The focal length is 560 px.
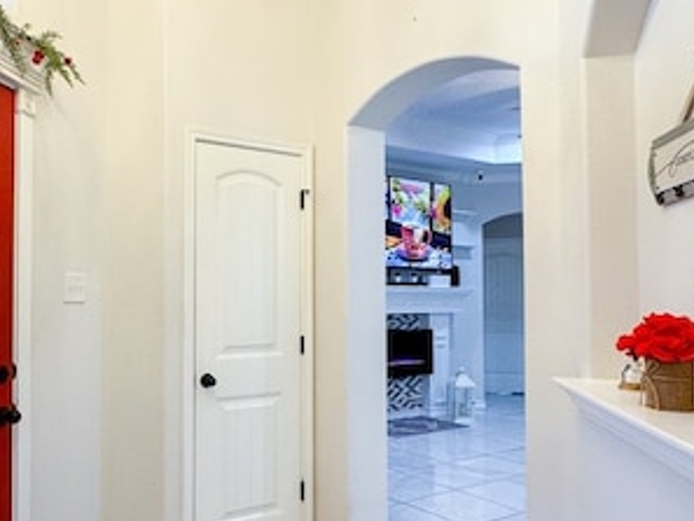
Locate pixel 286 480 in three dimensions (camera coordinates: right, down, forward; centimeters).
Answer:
(-35, 123, 298)

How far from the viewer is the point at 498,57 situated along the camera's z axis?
2.65 metres

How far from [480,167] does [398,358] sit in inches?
105

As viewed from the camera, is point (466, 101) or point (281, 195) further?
point (466, 101)

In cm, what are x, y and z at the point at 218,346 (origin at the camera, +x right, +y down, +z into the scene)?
(-68, 46, 282)

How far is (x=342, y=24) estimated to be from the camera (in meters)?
3.37

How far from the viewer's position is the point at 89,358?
8.02ft

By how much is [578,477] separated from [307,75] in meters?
2.42

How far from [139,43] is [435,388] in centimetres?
640

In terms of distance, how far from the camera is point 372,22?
3204mm

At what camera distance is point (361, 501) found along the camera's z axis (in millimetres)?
2983

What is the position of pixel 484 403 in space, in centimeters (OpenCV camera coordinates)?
(196, 226, 908)

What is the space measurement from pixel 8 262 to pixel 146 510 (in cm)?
140

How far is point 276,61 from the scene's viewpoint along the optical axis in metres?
3.26

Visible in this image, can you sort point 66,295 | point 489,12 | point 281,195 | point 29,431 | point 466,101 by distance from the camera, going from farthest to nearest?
point 466,101 > point 281,195 > point 489,12 > point 66,295 > point 29,431

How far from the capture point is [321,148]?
3.35 metres

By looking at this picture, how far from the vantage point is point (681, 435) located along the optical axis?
116 centimetres

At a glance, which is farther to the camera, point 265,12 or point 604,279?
point 265,12

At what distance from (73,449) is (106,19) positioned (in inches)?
82.1

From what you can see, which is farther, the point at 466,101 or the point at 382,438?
the point at 466,101

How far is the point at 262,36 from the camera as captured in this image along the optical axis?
3223 millimetres

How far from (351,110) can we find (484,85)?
2.63m

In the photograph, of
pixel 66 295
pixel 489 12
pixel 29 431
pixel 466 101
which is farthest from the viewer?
pixel 466 101
